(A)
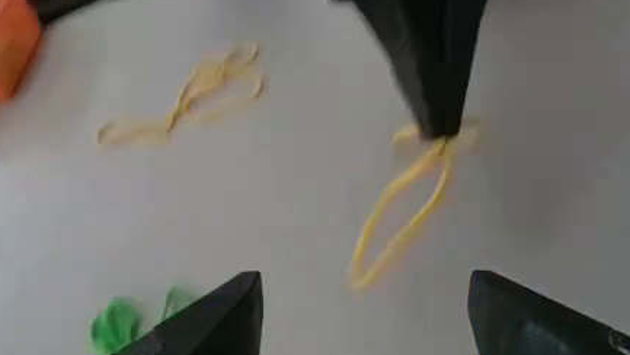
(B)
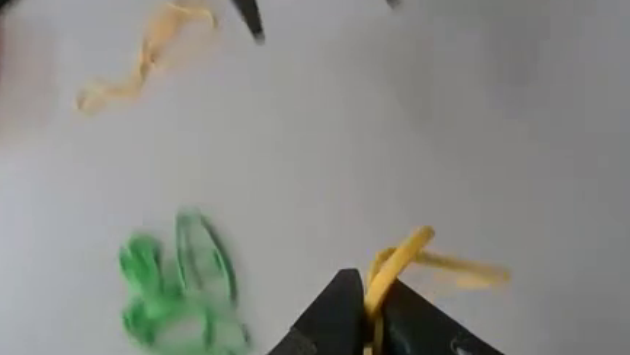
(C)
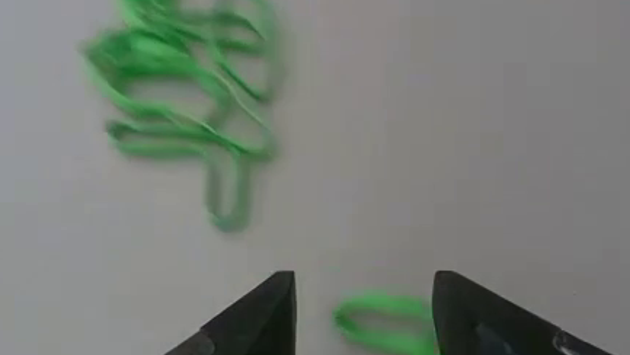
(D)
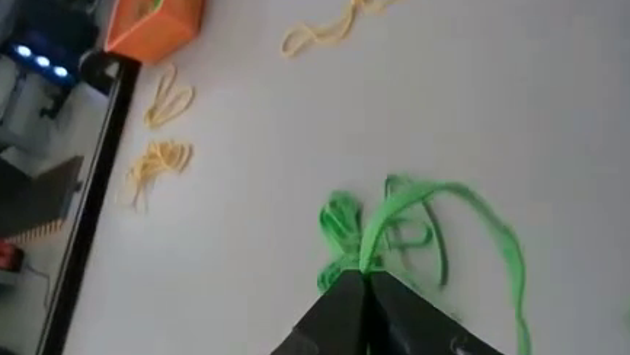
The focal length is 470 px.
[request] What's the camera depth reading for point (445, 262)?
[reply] From where the picture was taken, point (445, 262) is about 257 mm away.
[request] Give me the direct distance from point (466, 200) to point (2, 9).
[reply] In the real scene, point (466, 200) and point (2, 9) are separated by 3679 mm, point to point.
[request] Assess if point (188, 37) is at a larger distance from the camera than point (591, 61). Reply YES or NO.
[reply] YES
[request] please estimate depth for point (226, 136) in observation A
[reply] The camera is separated from point (226, 136) in observation A by 369 mm.
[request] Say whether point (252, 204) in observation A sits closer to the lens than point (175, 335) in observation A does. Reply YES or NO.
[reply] NO
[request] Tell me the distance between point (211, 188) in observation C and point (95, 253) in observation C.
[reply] Measured point to point, point (211, 188) in observation C and point (95, 253) in observation C are 51 mm apart.
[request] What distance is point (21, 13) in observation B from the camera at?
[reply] Point (21, 13) in observation B appears at a camera distance of 577 mm.
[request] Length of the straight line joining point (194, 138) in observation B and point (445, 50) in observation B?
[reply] The real-world distance between point (194, 138) in observation B and point (445, 50) in observation B is approximately 192 mm.
